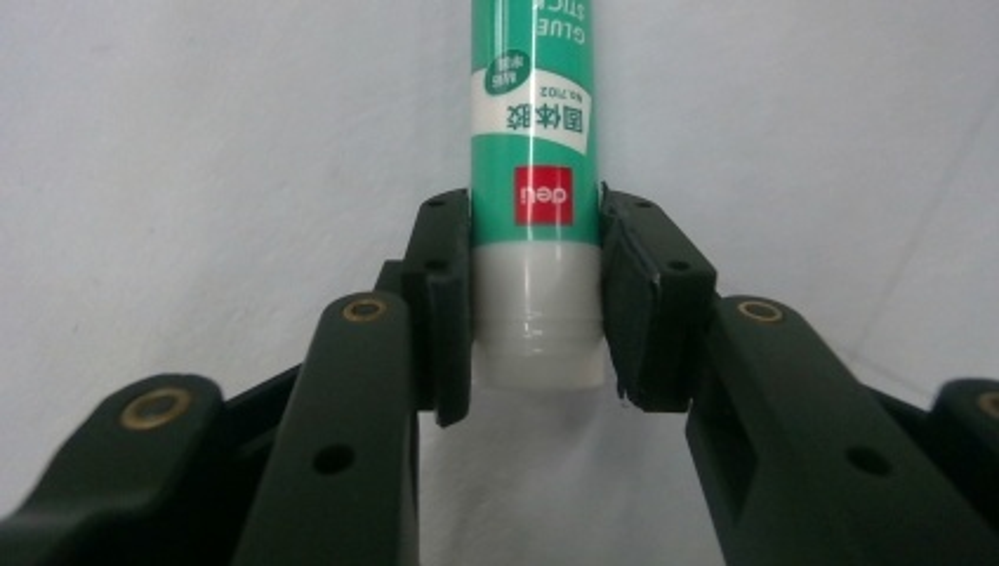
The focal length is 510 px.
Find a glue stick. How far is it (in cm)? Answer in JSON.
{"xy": [536, 194], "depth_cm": 8.4}
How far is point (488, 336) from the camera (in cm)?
8.4
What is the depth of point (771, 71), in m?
0.116
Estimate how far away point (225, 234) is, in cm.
12.3
